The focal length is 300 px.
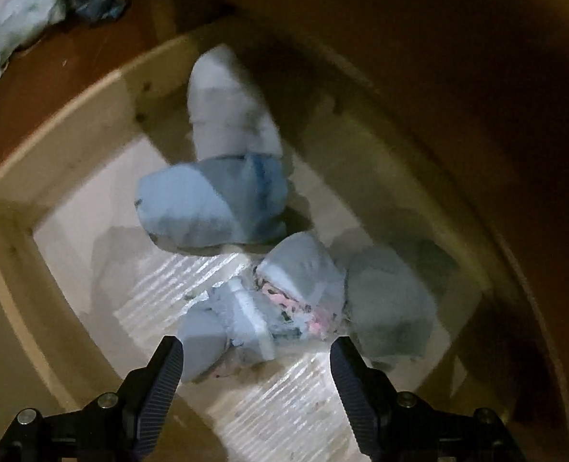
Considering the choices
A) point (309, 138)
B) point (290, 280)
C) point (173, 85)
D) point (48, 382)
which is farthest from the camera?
point (309, 138)

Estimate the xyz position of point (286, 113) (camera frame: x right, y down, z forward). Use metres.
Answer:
(0.003, -0.103, 0.244)

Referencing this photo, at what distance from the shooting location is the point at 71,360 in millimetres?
122

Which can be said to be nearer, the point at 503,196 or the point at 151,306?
the point at 503,196

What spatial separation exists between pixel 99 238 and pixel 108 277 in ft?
0.101

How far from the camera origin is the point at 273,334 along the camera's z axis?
17.2cm

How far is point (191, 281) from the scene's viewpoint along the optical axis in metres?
0.194

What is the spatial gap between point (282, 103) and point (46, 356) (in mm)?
255

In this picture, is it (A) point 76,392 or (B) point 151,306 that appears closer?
(A) point 76,392

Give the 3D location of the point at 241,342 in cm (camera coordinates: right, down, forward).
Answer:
(-2.6, 6.8, 17.2)

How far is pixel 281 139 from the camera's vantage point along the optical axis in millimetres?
236

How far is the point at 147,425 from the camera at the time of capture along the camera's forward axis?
0.205 ft

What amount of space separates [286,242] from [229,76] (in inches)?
4.74

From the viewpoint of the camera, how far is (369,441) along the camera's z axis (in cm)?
6.4

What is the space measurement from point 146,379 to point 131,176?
0.176 metres

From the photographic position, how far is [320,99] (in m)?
0.251

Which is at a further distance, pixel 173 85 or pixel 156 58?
pixel 173 85

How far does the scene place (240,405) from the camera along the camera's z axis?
0.175 meters

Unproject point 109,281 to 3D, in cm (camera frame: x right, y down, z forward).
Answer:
(-12.4, 3.3, 18.3)

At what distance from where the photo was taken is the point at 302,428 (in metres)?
0.176

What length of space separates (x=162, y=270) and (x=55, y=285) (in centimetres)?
8.8

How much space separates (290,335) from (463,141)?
5.66 inches

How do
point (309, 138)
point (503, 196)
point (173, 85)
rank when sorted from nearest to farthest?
point (503, 196) → point (173, 85) → point (309, 138)
